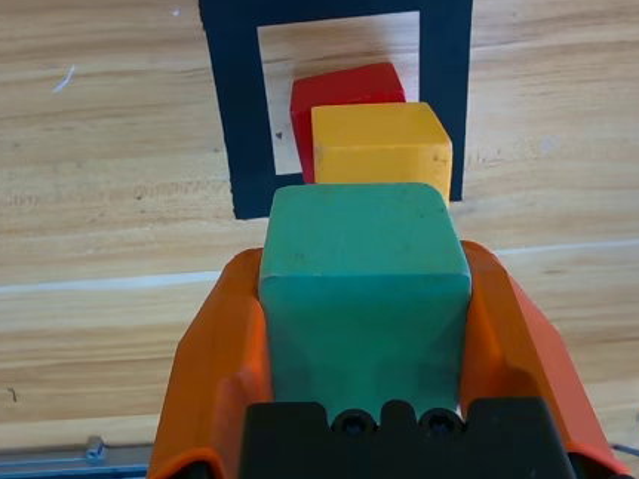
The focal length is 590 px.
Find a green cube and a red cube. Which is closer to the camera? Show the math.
Green cube: at (362, 292), depth: about 11.3 cm
Red cube: at (338, 94), depth: about 21.3 cm
Depths: 11.3 < 21.3
Closer: green cube
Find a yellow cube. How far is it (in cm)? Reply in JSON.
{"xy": [380, 147], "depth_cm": 15.9}
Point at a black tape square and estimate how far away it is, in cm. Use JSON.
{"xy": [232, 97], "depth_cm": 23.7}
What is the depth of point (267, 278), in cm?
11.3
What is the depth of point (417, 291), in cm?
11.3
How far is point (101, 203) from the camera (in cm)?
26.0
